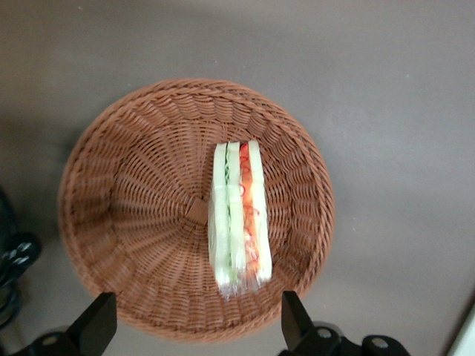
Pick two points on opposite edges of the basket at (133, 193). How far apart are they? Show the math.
Real span ≈ 28.6 cm
Opposite edges: (92, 123), (302, 296)
Span in the image = √((302 − 92)² + (296 − 123)²) = 272 px
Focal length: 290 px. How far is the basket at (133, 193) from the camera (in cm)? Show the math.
Depth = focal length × real span ÷ span in the image = 290 × 28.6 ÷ 272 = 30.5 cm
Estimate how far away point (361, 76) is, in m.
0.34
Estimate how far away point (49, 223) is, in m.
0.35
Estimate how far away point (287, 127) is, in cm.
28.7
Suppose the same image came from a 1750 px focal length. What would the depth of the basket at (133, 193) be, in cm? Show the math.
Depth = focal length × real span ÷ span in the image = 1750 × 28.6 ÷ 272 = 184.0 cm
